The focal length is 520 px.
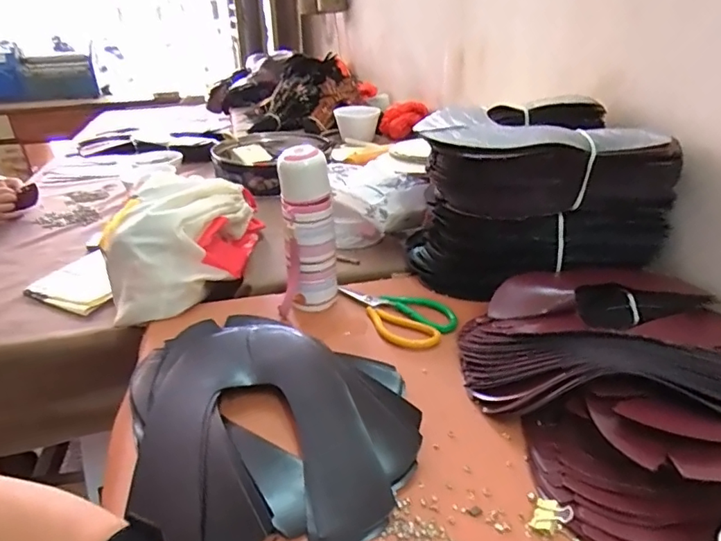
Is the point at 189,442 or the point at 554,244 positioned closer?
the point at 189,442

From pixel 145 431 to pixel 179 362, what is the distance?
85mm

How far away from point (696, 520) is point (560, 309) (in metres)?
0.24

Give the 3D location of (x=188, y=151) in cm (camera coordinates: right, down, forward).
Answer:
(-47.1, -32.5, 140.9)

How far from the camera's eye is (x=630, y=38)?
0.73 m

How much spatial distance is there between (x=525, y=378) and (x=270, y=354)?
264mm

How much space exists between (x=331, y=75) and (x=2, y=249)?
36.31 inches

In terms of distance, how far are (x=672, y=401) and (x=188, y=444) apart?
423 mm

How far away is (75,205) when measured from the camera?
1190mm

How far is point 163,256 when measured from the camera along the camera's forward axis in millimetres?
676

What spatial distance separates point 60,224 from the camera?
112.2cm

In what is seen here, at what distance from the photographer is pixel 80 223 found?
1.11 metres

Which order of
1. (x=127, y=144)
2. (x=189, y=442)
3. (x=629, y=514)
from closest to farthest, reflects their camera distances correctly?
(x=629, y=514) < (x=189, y=442) < (x=127, y=144)

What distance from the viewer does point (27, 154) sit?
2.15 metres

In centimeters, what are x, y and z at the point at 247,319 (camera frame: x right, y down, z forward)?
(-14.3, 6.1, 64.5)

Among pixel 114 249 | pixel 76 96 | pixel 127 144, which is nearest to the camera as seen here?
pixel 114 249

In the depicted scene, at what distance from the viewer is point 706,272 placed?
646 mm

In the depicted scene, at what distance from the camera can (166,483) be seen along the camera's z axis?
43.8cm

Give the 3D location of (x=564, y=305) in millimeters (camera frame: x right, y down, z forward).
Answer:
(230, 40, 599)

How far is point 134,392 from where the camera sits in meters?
0.54

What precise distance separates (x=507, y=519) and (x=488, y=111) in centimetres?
49.5

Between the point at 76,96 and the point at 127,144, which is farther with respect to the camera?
the point at 76,96

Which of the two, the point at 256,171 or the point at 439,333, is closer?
the point at 439,333
